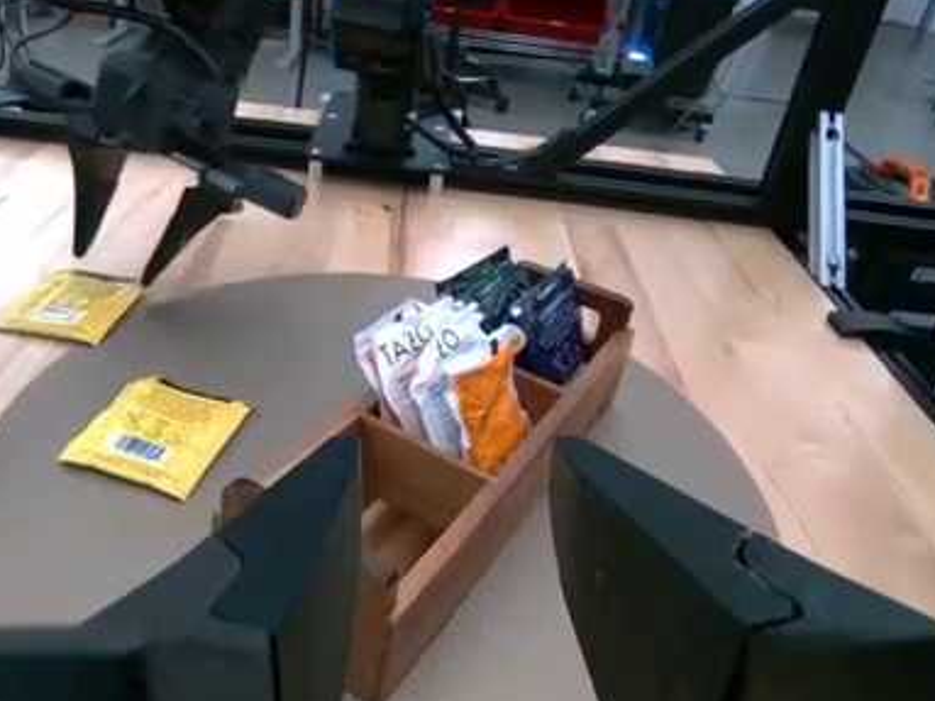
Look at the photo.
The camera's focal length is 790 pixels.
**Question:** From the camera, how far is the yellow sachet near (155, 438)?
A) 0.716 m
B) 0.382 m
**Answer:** B)

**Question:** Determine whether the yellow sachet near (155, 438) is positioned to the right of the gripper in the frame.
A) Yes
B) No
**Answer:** B)

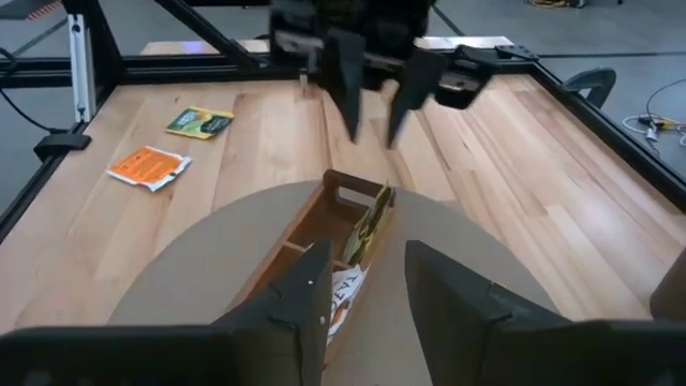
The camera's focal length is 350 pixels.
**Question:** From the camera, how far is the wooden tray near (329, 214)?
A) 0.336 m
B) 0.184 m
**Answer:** A)

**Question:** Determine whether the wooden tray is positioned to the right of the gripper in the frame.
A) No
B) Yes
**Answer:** A)

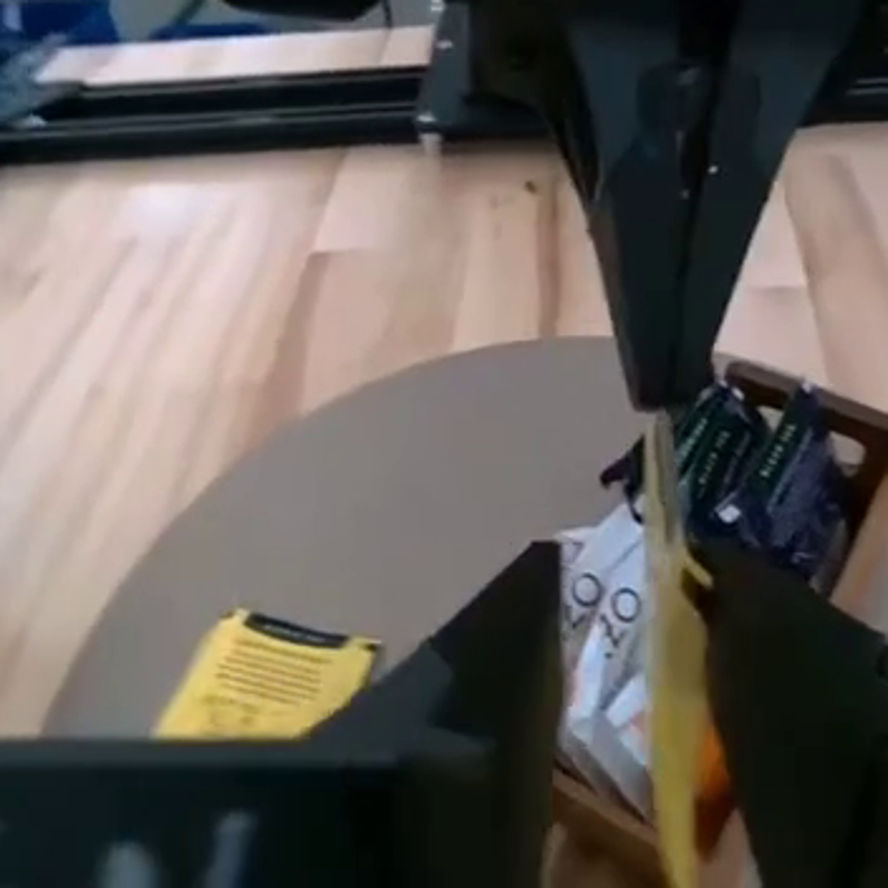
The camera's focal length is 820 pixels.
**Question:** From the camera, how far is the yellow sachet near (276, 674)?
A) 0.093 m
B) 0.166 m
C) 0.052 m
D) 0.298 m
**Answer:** D)

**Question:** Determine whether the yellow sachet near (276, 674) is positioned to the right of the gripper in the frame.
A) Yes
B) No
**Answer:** B)

